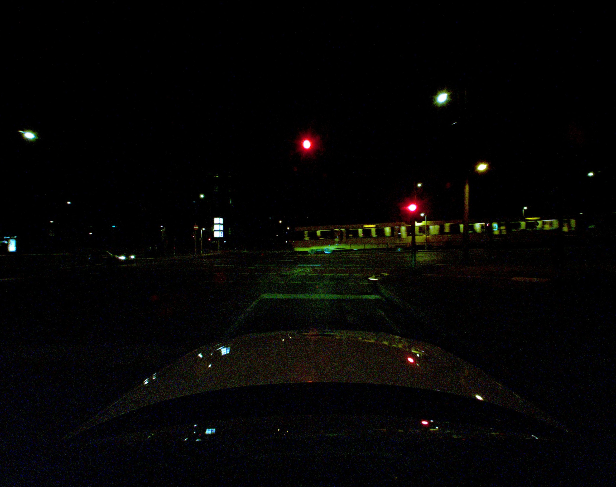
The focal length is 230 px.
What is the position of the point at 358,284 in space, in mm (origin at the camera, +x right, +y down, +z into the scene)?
(1711, 1528, 8526)

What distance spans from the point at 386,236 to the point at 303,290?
2270 centimetres

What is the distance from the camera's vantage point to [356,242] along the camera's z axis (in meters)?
27.9

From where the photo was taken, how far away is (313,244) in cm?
2844

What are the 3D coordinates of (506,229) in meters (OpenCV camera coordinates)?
(22.30, -1.41, 26.44)

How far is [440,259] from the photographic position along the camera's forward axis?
56.4 feet

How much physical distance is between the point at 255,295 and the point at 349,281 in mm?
3953

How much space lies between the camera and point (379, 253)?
23.9 m

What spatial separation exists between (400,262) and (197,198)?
60.1 meters

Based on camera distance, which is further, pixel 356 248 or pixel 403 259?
pixel 356 248

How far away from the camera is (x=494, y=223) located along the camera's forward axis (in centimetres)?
2658

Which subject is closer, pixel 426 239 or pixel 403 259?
pixel 403 259

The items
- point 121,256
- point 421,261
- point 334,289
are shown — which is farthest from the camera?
point 121,256

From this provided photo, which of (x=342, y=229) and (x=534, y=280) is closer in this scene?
(x=534, y=280)

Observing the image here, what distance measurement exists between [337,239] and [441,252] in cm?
1118

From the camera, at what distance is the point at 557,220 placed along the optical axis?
25.9 metres

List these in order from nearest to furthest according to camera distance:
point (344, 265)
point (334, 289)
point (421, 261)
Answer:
point (334, 289) < point (344, 265) < point (421, 261)

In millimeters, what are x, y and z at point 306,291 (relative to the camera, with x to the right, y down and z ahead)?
(-182, 1539, 7255)

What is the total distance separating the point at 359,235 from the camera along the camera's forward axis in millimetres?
27928

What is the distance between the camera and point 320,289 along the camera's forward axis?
24.6 feet

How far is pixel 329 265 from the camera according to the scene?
50.2 ft

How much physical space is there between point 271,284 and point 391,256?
1478cm

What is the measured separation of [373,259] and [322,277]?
1015 centimetres
